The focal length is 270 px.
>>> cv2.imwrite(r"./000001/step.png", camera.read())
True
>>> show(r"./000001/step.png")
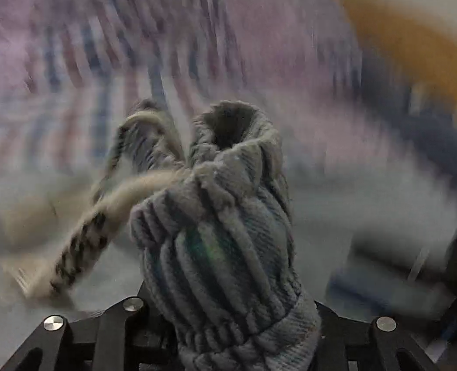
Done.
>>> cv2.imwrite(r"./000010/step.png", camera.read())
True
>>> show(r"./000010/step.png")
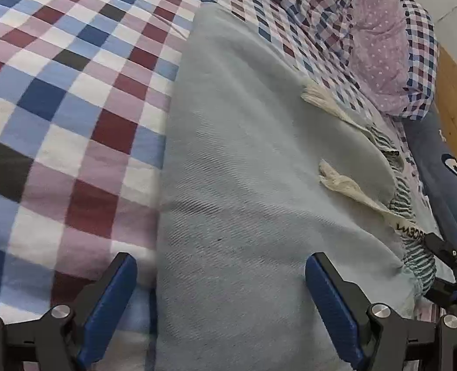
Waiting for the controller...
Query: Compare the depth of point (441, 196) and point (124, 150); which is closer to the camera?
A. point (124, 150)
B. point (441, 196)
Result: A
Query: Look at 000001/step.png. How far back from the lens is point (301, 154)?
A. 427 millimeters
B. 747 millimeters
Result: A
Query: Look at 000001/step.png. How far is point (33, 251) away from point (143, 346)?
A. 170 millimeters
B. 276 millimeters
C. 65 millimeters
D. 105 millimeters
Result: A
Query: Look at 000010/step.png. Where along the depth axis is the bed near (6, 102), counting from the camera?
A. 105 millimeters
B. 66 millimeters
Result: A
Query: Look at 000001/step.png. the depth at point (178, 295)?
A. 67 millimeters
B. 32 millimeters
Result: A
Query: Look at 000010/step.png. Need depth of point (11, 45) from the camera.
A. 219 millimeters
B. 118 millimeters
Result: B
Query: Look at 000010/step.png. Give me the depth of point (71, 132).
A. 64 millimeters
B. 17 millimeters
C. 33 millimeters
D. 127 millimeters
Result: D
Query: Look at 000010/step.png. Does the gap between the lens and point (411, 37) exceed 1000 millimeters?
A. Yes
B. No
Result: B
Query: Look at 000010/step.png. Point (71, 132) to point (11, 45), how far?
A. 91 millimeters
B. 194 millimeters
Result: A
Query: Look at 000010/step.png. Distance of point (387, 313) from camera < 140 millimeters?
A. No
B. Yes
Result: B
